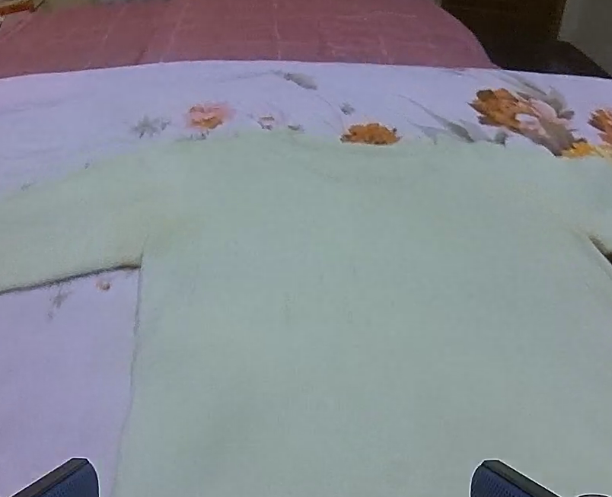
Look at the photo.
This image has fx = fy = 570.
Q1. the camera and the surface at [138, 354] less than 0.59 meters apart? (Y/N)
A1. Y.

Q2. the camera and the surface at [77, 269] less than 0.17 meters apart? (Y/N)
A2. N.

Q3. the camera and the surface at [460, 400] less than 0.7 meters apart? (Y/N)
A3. Y.

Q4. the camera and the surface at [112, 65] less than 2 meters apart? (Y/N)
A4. Y.

